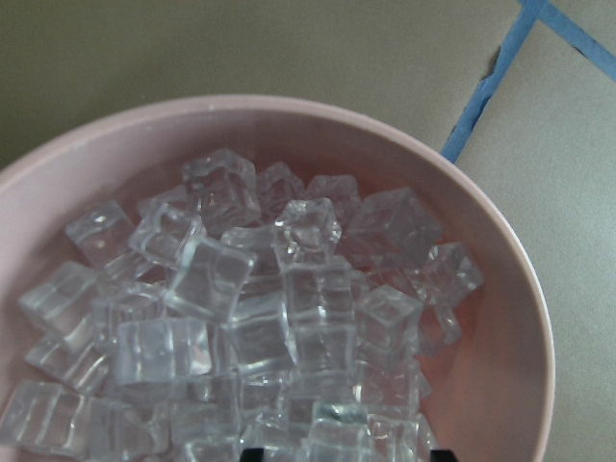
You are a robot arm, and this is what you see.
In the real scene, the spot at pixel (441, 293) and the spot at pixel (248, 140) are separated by 9 cm, point to point.
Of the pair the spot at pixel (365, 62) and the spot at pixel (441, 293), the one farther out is the spot at pixel (365, 62).
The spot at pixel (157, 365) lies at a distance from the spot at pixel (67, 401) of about 5 cm.
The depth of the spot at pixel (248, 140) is 15 cm.
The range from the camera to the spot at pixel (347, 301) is 17 cm.
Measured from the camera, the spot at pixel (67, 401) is 17 cm away.
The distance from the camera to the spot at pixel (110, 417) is 17 cm.
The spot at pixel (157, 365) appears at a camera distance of 14 cm.
